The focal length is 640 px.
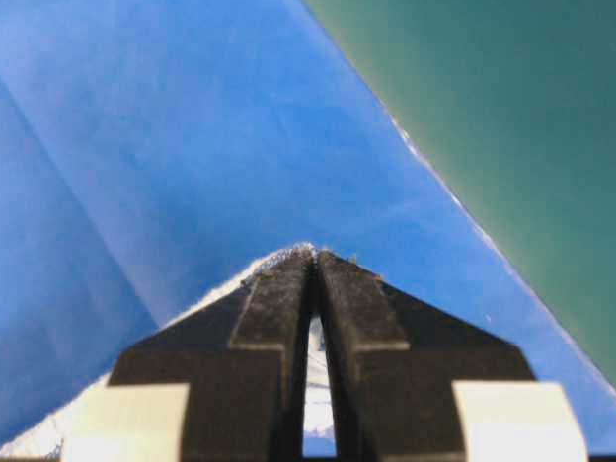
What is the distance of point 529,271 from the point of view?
0.34m

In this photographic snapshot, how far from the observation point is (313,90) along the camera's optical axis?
378mm

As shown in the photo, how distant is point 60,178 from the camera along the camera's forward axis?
34.3 cm

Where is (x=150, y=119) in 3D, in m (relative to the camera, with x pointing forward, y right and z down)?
(0.361, -0.088, -0.062)

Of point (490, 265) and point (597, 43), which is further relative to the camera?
point (490, 265)

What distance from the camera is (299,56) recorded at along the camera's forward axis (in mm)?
386

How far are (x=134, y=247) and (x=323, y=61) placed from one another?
0.16 meters

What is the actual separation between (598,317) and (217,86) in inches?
9.44

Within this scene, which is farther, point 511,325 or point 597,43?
point 511,325

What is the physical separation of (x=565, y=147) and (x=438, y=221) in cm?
8.2

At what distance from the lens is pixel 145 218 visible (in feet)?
1.11

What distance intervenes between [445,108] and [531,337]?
0.14 m

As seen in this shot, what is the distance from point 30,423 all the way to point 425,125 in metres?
0.26

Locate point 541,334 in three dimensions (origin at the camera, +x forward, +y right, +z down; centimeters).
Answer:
(33.4, 12.1, 5.4)

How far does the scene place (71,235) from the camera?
0.33 meters

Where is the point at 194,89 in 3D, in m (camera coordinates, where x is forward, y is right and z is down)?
(0.371, -0.065, -0.082)

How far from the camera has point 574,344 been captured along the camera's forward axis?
1.099ft

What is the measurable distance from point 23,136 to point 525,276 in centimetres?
28.2

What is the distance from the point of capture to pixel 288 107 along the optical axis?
37.2 centimetres

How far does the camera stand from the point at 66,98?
1.185 ft
